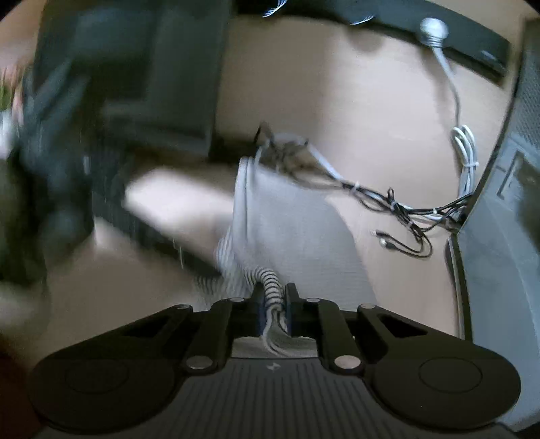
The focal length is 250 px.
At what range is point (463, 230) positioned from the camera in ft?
1.01

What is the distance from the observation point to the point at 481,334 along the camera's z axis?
178mm

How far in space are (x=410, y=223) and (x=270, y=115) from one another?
31.3 centimetres

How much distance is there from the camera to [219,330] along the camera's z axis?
7.0 centimetres

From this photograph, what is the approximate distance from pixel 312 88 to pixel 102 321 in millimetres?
451

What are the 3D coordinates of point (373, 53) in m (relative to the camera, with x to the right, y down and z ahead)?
(0.155, -0.280, 0.305)

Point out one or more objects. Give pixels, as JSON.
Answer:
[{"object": "striped garment", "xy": [270, 281]}]

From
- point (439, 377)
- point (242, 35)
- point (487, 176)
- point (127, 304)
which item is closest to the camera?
point (439, 377)

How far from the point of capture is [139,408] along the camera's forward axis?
3.7 centimetres

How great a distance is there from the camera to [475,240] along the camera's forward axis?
26.5cm

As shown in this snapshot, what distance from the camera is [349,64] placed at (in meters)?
0.33

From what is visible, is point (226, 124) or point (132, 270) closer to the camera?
point (132, 270)

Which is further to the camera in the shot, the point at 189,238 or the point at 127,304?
the point at 189,238

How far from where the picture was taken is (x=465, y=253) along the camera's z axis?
28.2 cm

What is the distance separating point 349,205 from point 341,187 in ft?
0.12

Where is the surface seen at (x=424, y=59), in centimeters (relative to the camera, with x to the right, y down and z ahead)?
(23.1, -26.6, 27.4)

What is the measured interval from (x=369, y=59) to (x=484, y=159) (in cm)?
24.7

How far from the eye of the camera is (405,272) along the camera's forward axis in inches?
12.19
